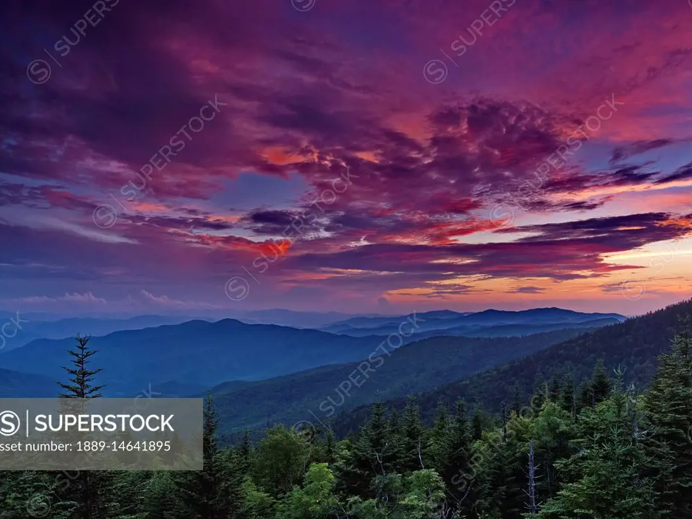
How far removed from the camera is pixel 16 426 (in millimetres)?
28893

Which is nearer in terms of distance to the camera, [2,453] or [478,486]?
[2,453]

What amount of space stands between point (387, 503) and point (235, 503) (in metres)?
9.54

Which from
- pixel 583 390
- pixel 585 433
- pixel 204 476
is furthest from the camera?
pixel 583 390

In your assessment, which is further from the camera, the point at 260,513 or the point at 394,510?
the point at 260,513

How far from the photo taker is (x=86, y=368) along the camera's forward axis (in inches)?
803

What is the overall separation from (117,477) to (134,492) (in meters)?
14.8

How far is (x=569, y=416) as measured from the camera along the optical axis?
45270mm

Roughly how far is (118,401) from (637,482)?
33.4 metres

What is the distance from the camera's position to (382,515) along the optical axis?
2538cm

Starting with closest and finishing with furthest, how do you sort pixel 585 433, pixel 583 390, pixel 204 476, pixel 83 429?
pixel 83 429 < pixel 204 476 < pixel 585 433 < pixel 583 390

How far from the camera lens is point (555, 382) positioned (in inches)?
2777

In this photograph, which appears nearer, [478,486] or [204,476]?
[204,476]

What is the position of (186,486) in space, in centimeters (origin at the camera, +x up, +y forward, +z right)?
(-1330, 2521, -929)

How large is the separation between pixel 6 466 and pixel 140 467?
94.3 feet

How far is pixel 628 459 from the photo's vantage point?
22.1 metres

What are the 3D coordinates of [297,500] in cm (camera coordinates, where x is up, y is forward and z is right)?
(-1891, 3359, -379)

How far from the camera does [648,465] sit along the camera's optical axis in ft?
70.6

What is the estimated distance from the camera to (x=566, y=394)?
57285mm

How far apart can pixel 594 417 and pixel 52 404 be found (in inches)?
1200

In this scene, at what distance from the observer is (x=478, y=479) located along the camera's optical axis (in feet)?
126

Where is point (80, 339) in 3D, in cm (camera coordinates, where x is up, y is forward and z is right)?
(-352, 1914, -1165)

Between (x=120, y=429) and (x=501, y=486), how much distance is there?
33.4 meters
